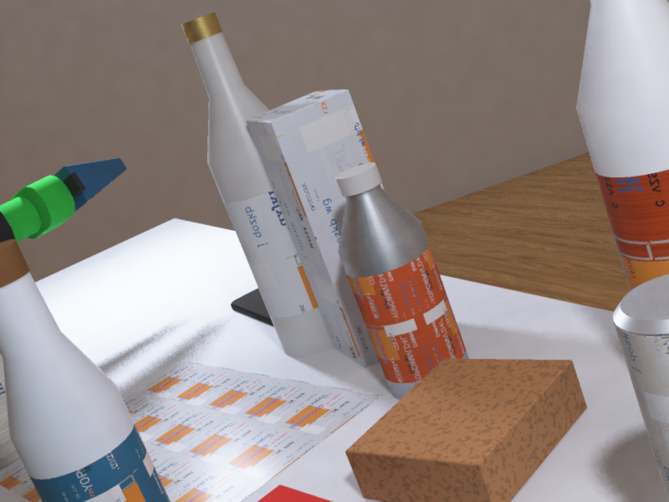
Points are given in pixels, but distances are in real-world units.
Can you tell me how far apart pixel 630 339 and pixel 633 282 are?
6.34 inches

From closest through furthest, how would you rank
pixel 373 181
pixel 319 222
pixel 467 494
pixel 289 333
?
pixel 467 494 < pixel 373 181 < pixel 319 222 < pixel 289 333

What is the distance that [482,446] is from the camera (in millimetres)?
537

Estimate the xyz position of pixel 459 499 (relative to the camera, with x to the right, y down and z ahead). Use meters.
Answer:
(0.070, 0.139, 0.543)

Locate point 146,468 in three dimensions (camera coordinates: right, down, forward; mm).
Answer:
(-101, 116, 523)

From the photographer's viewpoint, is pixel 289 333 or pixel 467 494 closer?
pixel 467 494

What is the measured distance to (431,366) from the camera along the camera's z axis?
68.8 cm

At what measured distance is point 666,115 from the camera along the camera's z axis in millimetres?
487

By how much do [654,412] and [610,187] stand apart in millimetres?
161

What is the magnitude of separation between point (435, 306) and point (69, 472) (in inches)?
11.35

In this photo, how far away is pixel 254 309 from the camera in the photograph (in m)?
1.01

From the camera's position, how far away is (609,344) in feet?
2.22

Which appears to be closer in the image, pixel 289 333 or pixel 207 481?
pixel 207 481

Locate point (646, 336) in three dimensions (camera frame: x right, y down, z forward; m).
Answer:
(0.122, 0.034, 0.382)

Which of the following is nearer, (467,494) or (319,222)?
(467,494)

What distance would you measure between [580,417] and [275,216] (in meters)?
0.33

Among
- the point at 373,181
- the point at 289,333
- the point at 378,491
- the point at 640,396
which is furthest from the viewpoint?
the point at 289,333

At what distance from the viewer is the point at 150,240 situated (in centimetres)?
159.2

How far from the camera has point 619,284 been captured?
2.73 metres

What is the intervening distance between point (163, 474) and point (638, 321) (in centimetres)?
45.0

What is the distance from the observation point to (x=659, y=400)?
0.39 meters

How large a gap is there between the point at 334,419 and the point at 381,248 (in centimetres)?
14.1

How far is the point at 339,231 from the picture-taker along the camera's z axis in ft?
2.50
